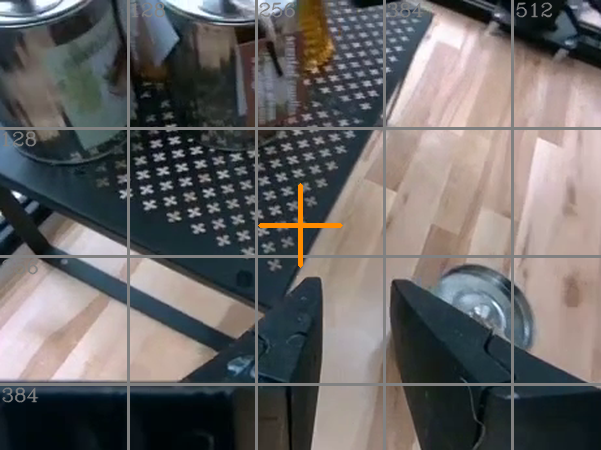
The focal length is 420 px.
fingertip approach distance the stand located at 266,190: 0.156 m
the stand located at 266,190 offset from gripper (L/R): Left by 0.044 m
